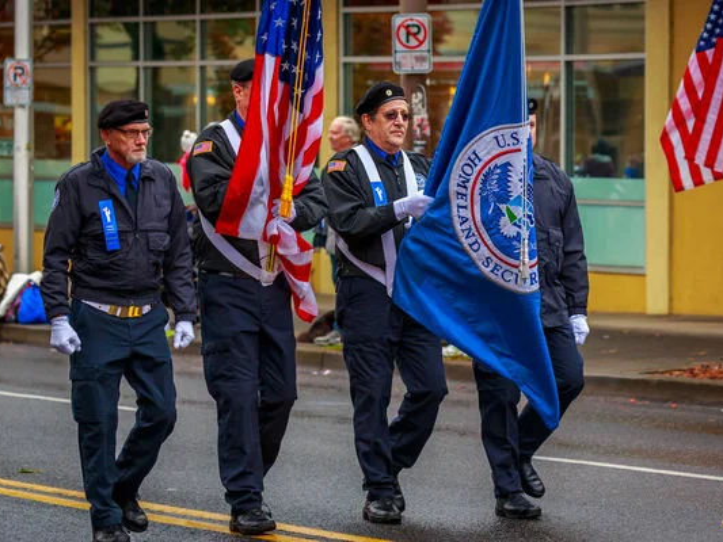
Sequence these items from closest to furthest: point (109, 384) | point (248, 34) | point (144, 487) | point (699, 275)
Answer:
point (109, 384), point (144, 487), point (699, 275), point (248, 34)

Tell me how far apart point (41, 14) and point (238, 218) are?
16.3 m

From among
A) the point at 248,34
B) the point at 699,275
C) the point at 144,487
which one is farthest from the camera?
the point at 248,34

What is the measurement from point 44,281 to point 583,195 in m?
11.3

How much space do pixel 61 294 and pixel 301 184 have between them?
1.32 meters

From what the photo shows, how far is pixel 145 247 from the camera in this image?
284 inches

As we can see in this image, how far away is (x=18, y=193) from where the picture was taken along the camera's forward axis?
18.4 meters

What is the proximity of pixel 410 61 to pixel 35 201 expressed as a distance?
9.81 meters

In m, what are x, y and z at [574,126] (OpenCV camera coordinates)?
(2.32, -1.57, 17.81)

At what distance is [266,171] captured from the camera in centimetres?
748

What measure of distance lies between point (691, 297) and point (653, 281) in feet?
1.43

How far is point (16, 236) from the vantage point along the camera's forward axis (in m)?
18.4

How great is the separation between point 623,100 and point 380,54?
3283 millimetres

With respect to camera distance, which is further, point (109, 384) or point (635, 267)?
point (635, 267)

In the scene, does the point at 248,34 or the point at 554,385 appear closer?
the point at 554,385

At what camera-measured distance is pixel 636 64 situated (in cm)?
1723

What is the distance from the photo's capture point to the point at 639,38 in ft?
56.4

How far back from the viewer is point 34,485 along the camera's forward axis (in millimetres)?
8711

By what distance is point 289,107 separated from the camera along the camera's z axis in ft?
25.3

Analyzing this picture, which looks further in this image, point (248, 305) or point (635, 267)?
point (635, 267)

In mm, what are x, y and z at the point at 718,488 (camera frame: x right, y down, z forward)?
(1914, 1168, 8765)

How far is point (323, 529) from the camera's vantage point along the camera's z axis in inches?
301

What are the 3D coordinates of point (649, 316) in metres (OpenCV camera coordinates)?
(3.00, 0.47, 17.07)
